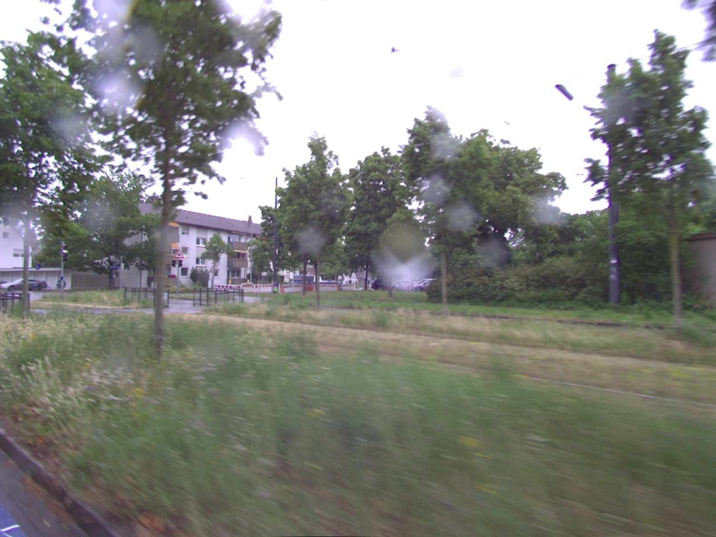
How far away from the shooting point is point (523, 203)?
24.4 meters

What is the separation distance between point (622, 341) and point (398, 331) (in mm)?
5422

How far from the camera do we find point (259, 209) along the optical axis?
1687 inches

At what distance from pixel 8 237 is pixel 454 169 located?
79.1 m

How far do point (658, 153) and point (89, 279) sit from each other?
56822 mm

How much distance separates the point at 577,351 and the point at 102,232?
4749cm

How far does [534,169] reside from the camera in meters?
29.0

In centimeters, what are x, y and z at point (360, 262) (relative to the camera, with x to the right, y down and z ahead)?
(22, -76, 6071)

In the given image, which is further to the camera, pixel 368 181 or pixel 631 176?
pixel 368 181

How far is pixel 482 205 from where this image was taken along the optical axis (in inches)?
576

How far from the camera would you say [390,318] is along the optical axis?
14036 millimetres

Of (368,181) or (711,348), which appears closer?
(711,348)

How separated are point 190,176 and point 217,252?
49.6 m

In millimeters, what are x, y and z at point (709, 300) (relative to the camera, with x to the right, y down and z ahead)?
(14743, 1280, 19835)

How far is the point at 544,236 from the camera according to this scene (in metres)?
27.6

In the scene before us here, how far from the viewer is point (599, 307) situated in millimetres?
21644

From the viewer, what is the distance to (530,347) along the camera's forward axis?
418 inches

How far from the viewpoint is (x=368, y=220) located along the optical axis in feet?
93.4

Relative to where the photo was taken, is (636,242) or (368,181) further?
(368,181)

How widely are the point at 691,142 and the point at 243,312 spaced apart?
14969 mm

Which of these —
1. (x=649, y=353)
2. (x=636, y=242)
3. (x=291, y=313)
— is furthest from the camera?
(x=636, y=242)

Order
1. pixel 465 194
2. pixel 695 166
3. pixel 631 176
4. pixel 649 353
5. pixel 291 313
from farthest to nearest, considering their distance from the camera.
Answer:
pixel 291 313 > pixel 465 194 > pixel 631 176 > pixel 695 166 > pixel 649 353

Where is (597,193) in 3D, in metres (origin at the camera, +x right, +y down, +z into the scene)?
(5.83, -1.77, 11.33)
